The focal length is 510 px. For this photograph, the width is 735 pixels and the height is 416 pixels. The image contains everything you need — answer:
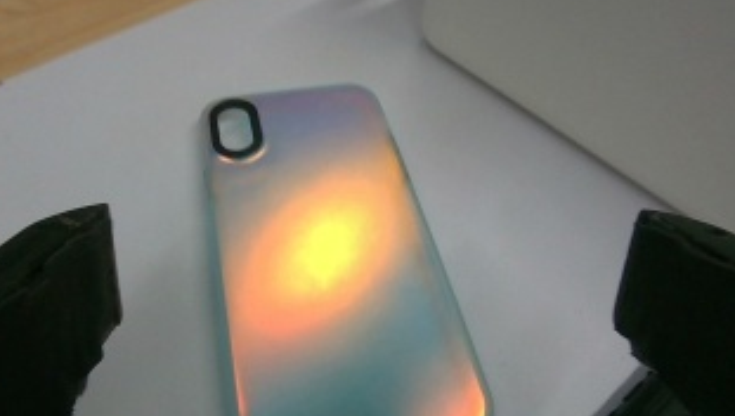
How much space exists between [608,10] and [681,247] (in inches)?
5.26

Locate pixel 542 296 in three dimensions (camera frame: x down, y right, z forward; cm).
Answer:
(3.1, 6.0, 18.5)

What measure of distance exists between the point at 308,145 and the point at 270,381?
9.0 cm

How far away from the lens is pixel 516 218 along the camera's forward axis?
0.203 metres

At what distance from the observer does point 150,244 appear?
6.80 inches

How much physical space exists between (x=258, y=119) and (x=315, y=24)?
3.24 inches

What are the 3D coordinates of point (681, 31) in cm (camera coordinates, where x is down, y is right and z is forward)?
(-5.6, 10.0, 17.4)

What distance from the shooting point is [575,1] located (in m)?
0.191

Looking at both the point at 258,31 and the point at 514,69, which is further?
the point at 258,31

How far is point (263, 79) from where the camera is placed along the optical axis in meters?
0.229

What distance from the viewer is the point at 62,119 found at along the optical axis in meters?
0.199

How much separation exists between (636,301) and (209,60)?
0.667ft

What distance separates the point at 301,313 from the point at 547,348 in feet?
0.267

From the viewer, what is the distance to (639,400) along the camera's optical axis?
158mm

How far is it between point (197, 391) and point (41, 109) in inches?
5.43

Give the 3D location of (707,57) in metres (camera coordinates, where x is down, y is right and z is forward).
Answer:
(-0.048, 0.108, 0.173)

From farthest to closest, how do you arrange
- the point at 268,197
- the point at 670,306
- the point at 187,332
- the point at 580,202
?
the point at 580,202 > the point at 268,197 > the point at 187,332 > the point at 670,306

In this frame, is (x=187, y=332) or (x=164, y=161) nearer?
(x=187, y=332)

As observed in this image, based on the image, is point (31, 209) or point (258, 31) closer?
point (31, 209)

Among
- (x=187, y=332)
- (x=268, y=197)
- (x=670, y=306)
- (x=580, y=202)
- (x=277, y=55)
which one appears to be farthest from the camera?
(x=277, y=55)

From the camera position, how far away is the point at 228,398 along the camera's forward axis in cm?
14.8

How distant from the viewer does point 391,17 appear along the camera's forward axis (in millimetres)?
269

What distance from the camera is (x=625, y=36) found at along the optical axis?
0.612ft
